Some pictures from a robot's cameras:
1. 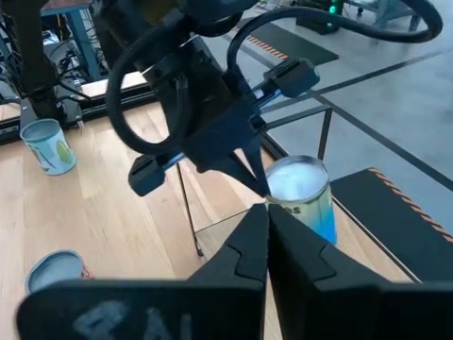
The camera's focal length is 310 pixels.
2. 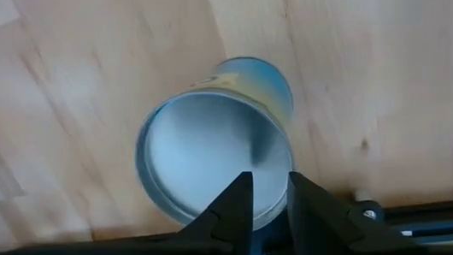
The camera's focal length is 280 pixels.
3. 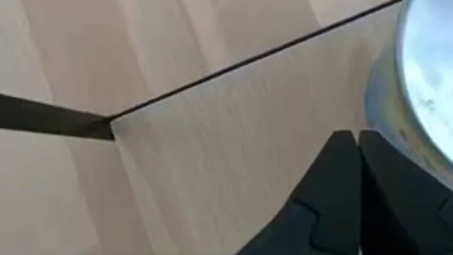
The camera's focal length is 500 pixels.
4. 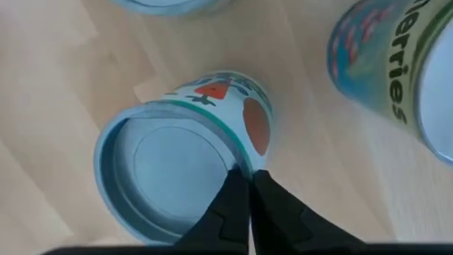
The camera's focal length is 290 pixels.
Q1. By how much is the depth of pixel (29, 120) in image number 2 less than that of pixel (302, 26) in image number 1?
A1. 326.6 cm

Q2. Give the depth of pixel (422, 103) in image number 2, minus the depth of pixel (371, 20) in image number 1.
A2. -313.5 cm

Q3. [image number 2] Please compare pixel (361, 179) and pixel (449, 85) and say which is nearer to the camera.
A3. Pixel (449, 85)

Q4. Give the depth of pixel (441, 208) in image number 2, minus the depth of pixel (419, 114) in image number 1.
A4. -194.0 cm

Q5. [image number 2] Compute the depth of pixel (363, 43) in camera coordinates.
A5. About 17.0 cm

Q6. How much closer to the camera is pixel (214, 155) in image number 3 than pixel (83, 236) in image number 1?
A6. 26.3 cm

